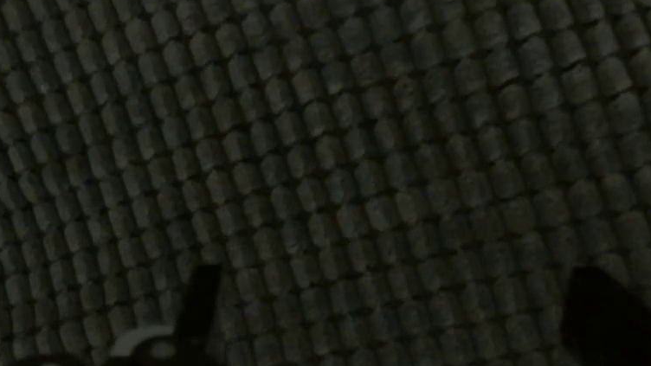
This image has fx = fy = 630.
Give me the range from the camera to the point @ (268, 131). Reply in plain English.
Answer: The point @ (268, 131) sits about 21.9 cm away.
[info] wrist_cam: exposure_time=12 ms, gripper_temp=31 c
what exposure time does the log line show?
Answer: the log line shows an exposure time of 12 ms.
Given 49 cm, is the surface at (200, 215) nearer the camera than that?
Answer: yes
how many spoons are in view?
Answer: there are no spoons in view.
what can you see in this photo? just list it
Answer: a bumpy woven-looking surface, dark gripper parts
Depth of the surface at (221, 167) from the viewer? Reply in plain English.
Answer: About 22.2 cm from the camera.
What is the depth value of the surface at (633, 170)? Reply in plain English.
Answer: 20.9 cm, roughly.
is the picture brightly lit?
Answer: no, it's very dark
